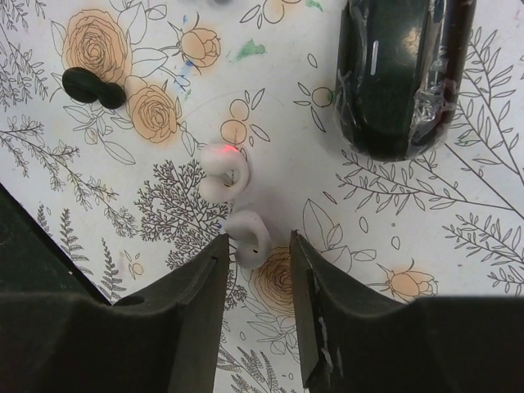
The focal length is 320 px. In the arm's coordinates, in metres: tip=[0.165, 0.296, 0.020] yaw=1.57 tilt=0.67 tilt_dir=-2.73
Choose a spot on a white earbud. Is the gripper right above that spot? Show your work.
White earbud: at (221, 159)
Where the gripper would land: (261, 239)
Error right in the image ~ -0.016 m
Error up in the image ~ 0.039 m
Image right, in the arm's axes = (cos(yaw), sin(yaw)) = (cos(1.57), sin(1.57)) = (0.001, 1.000)
Image up, in the arm's axes = (-sin(yaw), cos(yaw)) = (-1.000, 0.001)
Move = error right * image right + error up * image up = -0.016 * (0.001, 1.000) + 0.039 * (-1.000, 0.001) = (-0.039, -0.016) m
Goal = tip + move = (0.165, 0.296) + (-0.039, -0.016) = (0.126, 0.280) m
Length of the move = sqrt((-0.039)**2 + (-0.016)**2) = 0.042 m
Lined up (within 0.02 m)? 0.042 >= 0.02, so no
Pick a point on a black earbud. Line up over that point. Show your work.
Black earbud: at (83, 85)
Where the gripper would land: (261, 239)
Error right in the image ~ -0.079 m
Error up in the image ~ 0.070 m
Image right, in the arm's axes = (cos(yaw), sin(yaw)) = (cos(1.57), sin(1.57)) = (0.001, 1.000)
Image up, in the arm's axes = (-sin(yaw), cos(yaw)) = (-1.000, 0.001)
Move = error right * image right + error up * image up = -0.079 * (0.001, 1.000) + 0.070 * (-1.000, 0.001) = (-0.070, -0.079) m
Goal = tip + move = (0.165, 0.296) + (-0.070, -0.079) = (0.095, 0.217) m
Length of the move = sqrt((-0.070)**2 + (-0.079)**2) = 0.106 m
Lined up before the move (within 0.02 m)? 0.106 >= 0.02, so no
